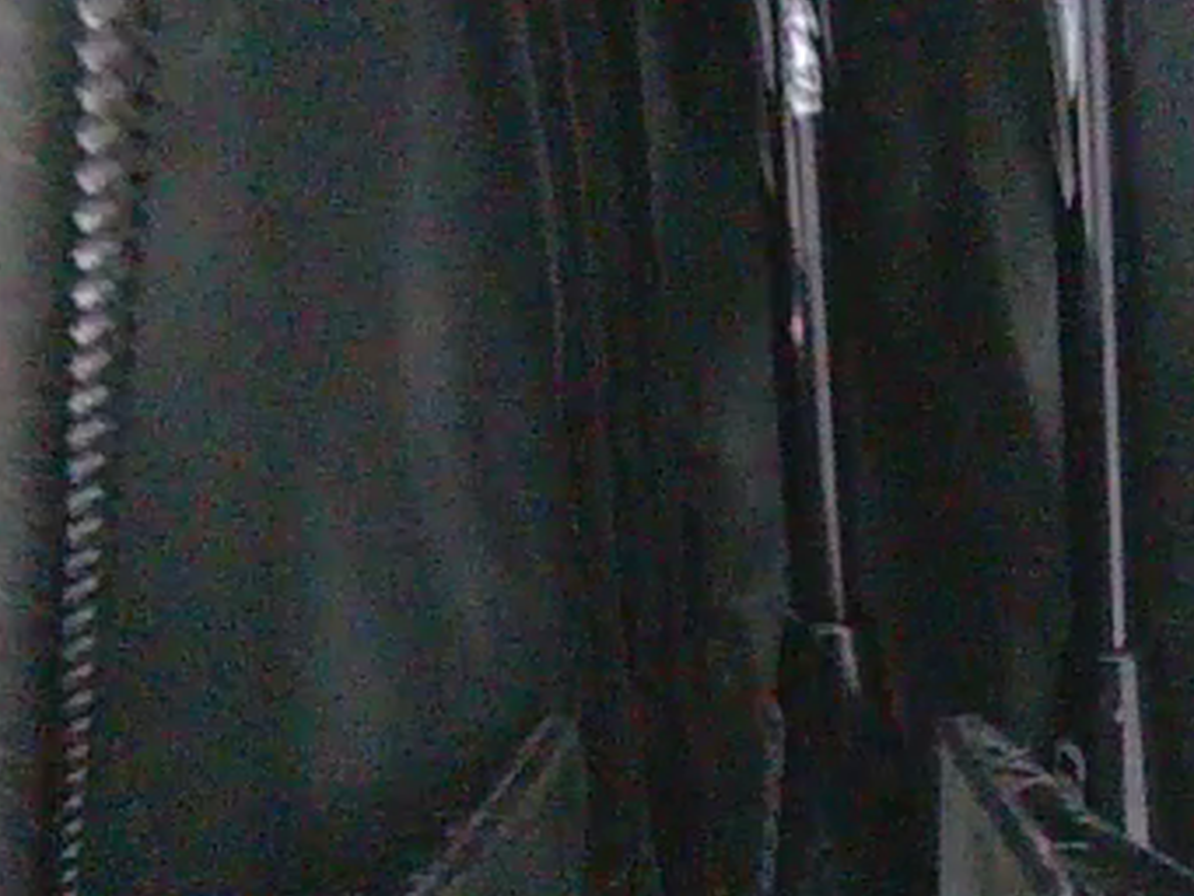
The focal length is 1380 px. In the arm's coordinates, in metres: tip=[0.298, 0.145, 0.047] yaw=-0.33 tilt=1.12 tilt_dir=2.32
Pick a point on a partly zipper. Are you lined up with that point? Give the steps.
Partly zipper: at (106, 246)
Spot straight below the gripper: (782, 746)
Gap right in the picture ≈ 0.026 m (measured parallel to the ground, though from here the point appears left of the landing spot)
Gap up in the picture ≈ 0.065 m
Picture right, in the arm's axes = (cos(yaw), sin(yaw)) = (cos(-0.33), sin(-0.33)) = (0.946, -0.324)
Picture up, in the arm's axes = (-sin(yaw), cos(yaw)) = (0.324, 0.946)
Move = gap right × picture right + gap up × picture up = 0.026 × (0.946, -0.324) + 0.065 × (0.324, 0.946) = (0.046, 0.053) m
Goal = tip + move = (0.298, 0.145) + (0.046, 0.053) = (0.344, 0.198) m
Length of the move = √(0.046² + 0.053²) = 0.070 m
Lined up (within 0.02 m)? 0.070 ≥ 0.02, so no
